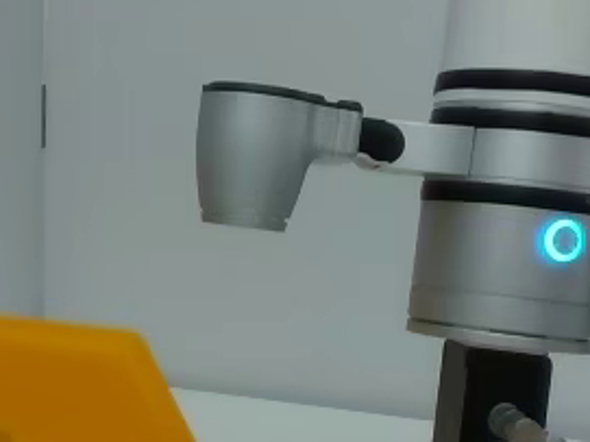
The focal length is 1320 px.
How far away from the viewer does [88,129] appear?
0.91m

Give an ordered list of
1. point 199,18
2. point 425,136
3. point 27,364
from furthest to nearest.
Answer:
point 199,18 > point 27,364 > point 425,136

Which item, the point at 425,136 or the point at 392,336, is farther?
the point at 392,336

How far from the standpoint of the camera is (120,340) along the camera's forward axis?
0.57 metres

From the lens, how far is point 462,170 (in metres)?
0.40

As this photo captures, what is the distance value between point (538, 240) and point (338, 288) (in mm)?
493

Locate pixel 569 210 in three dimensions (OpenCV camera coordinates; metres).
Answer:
(0.079, -0.003, 0.400)

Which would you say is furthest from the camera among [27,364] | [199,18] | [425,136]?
[199,18]

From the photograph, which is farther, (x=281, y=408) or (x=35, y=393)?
(x=281, y=408)

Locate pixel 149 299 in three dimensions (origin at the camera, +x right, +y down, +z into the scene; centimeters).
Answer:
(-10.1, 5.5, 91.7)

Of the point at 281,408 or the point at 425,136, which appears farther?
the point at 281,408

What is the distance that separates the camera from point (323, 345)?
2.940ft

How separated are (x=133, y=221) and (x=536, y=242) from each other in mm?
543

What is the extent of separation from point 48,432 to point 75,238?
0.35 meters

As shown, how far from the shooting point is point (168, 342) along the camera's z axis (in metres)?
0.92

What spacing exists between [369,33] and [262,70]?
0.07 meters

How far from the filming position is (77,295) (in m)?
0.93

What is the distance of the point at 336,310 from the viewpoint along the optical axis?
891mm

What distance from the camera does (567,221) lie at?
400 millimetres

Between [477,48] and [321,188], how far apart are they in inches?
18.74

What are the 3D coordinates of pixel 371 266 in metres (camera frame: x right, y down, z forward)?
(0.050, 0.030, 0.881)

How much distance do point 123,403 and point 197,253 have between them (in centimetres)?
33.3

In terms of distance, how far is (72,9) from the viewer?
892mm
